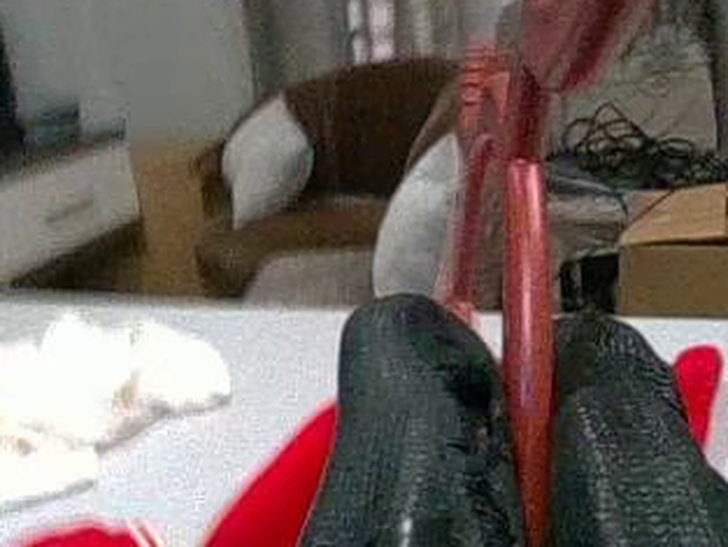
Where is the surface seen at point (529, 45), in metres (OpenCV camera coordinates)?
(0.013, -0.019, 0.077)

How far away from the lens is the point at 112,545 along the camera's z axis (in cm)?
37.4

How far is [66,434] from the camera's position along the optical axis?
0.574 meters

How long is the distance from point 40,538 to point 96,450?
8.10 inches

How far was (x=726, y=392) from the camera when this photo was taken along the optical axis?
53.7 cm

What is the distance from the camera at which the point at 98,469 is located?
55.5 cm

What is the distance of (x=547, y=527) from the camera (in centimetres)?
7.0

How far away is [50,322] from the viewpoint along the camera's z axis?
2.684 ft

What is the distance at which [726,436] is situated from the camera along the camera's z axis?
19.40 inches

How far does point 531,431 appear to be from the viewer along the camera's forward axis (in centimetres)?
7.7

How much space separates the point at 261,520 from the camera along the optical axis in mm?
346

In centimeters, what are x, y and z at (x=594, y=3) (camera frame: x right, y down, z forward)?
(1.6, -1.9, 6.7)

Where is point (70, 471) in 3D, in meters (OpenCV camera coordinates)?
(-0.164, 0.111, 0.548)
